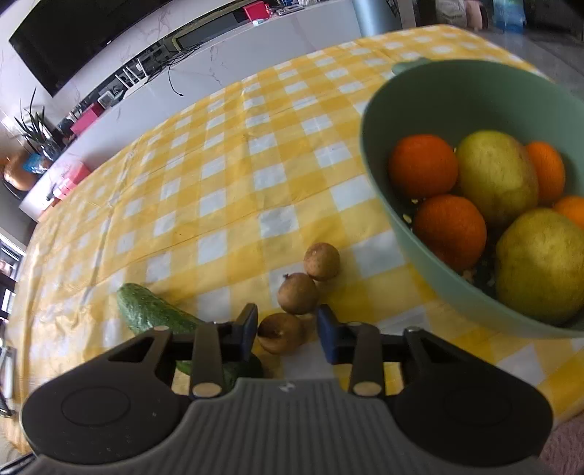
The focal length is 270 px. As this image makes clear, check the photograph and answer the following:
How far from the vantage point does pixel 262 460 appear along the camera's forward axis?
0.04 metres

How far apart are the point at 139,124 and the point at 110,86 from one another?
1.448ft

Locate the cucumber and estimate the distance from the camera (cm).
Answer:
[153,311], 17.0 cm

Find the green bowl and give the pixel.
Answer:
[380, 175]

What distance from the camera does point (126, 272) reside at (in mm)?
252

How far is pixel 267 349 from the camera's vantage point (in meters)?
0.13

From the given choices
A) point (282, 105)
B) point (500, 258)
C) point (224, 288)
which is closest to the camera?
point (500, 258)

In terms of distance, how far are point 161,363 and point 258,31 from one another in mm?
1608

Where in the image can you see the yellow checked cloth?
(219, 164)

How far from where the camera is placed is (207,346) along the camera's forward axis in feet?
0.25

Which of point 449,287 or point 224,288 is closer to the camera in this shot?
point 449,287

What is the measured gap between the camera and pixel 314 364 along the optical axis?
15.1cm

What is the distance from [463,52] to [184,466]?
0.50 meters

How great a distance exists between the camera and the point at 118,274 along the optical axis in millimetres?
254

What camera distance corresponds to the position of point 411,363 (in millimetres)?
69

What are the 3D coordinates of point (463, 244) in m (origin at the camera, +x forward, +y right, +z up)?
(0.120, 0.090, 0.001)

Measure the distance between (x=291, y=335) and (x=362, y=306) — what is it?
5.3cm

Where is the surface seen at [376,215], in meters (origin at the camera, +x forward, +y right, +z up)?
(0.187, 0.063, 0.022)

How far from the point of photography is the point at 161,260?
0.24 m

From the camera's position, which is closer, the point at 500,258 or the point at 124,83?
the point at 500,258
